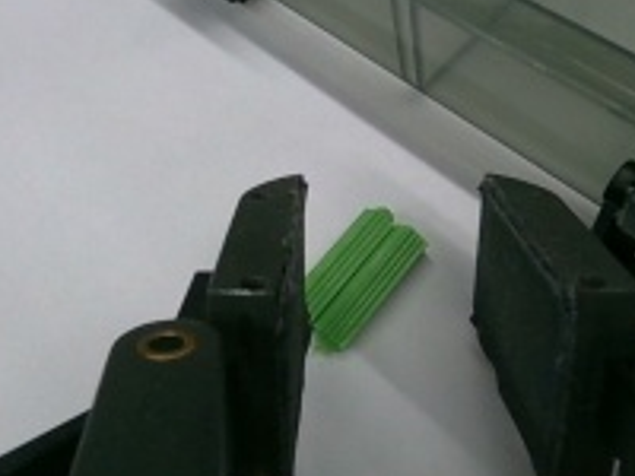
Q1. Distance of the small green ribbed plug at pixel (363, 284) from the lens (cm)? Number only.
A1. 11.9

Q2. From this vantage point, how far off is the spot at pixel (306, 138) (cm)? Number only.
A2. 13.7

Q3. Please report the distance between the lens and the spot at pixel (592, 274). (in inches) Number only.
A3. 2.8

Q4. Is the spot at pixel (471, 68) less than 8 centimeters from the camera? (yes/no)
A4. No.

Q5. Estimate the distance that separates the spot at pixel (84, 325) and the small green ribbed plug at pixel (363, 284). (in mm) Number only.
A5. 52

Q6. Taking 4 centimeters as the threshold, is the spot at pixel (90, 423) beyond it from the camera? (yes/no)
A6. Yes.

